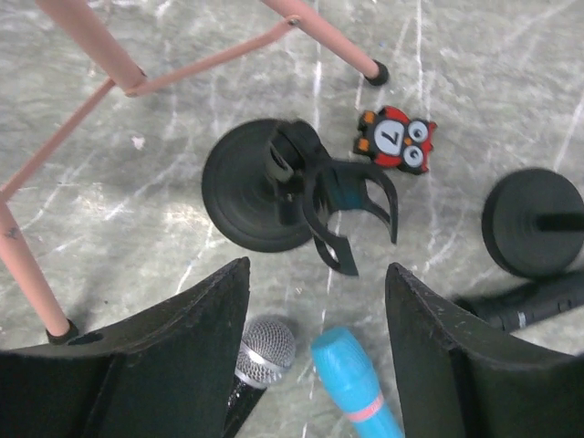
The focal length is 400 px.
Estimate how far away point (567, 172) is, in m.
0.40
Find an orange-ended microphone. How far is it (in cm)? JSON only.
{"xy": [537, 300], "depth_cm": 35.1}
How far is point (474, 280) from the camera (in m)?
0.38
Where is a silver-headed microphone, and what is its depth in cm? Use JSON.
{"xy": [267, 344], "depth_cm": 29.8}
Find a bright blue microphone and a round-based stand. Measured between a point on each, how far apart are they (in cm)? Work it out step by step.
Bright blue microphone: pixel (343, 364), depth: about 31.3 cm
Round-based stand: pixel (534, 253), depth: about 37.5 cm
Gap in the image plane: about 20.2 cm
Depth gap = 37.5 - 31.3 = 6.2 cm
Straight-line distance = sqrt(gap in the image plane^2 + depth gap^2) = sqrt(20.2^2 + 6.2^2) = 21.1 cm
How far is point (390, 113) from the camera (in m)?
0.35
